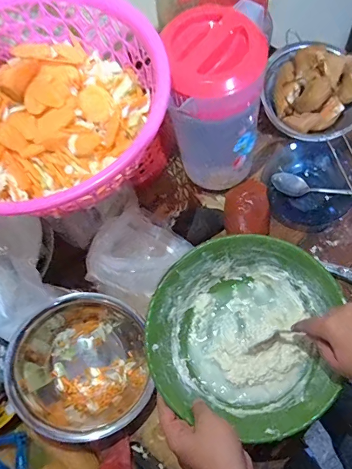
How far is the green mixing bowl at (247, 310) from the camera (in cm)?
47.9
